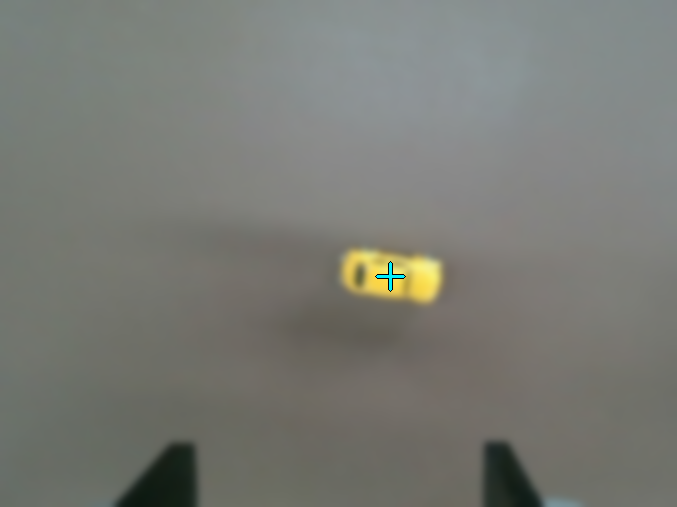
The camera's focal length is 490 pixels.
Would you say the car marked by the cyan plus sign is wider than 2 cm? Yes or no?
Yes.

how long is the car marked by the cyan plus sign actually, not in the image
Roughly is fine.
Around 11 cm.

